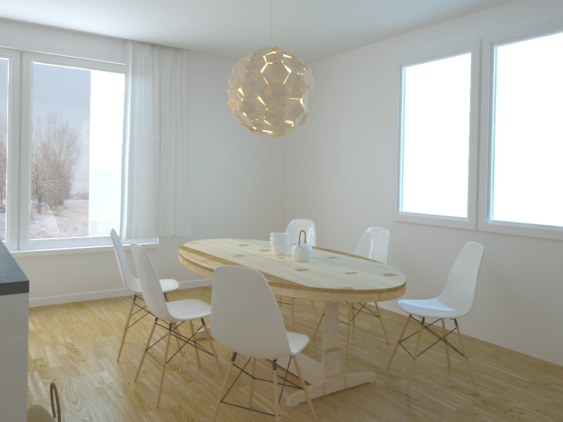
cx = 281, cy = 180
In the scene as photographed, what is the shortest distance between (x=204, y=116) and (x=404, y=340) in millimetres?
3286

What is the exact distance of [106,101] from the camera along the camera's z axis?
5.14m

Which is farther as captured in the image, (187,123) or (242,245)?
(187,123)

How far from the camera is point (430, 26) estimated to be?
174 inches

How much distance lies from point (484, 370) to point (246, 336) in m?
2.00

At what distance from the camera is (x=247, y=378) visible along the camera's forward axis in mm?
3133

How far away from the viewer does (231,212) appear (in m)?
5.89

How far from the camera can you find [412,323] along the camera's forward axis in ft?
14.4

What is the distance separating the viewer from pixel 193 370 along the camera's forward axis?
10.6ft

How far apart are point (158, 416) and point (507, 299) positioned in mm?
2718

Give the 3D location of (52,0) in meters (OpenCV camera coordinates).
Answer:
(-1.87, -1.46, 3.97)

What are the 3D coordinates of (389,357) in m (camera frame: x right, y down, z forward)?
(0.79, 1.30, 3.56)

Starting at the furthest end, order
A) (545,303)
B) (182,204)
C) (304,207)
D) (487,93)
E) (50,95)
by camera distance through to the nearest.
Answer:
(304,207)
(182,204)
(50,95)
(487,93)
(545,303)

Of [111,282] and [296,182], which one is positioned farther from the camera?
[296,182]

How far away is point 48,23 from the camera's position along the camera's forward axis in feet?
15.0

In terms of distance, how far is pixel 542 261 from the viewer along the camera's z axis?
358 cm

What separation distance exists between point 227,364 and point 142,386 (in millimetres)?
618

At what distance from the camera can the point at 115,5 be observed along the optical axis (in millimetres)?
4043

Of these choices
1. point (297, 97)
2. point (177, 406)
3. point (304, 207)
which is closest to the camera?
point (177, 406)

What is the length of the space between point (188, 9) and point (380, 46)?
198 cm

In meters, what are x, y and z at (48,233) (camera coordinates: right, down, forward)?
(-2.32, 0.53, 4.85)

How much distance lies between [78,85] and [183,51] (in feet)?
3.85

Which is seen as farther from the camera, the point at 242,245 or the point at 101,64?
the point at 101,64
